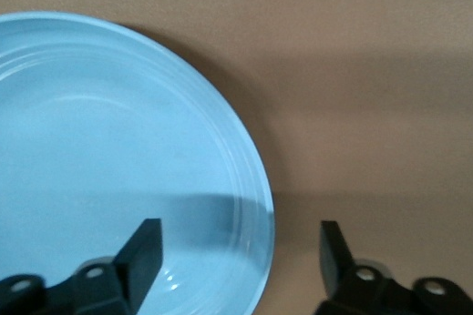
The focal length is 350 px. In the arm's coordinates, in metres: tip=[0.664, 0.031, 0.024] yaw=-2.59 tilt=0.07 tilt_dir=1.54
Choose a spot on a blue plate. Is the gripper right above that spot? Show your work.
Blue plate: pixel (101, 133)
Spot straight below the gripper: (245, 221)
Offset right in the picture ≈ -0.072 m
Offset up in the picture ≈ 0.045 m
Picture right, in the arm's axes = (cos(yaw), sin(yaw)) = (cos(-2.59), sin(-2.59)) = (-0.852, -0.524)
Picture up, in the arm's axes = (-sin(yaw), cos(yaw)) = (0.524, -0.852)
Move = offset right · picture right + offset up · picture up = -0.072 · (-0.852, -0.524) + 0.045 · (0.524, -0.852) = (0.085, -0.001) m
Goal = tip + move = (0.664, 0.031) + (0.085, -0.001) = (0.749, 0.030) m
Length of the move = √(0.085² + (-0.001)²) = 0.085 m
Lined up (within 0.02 m)? 0.085 ≥ 0.02, so no
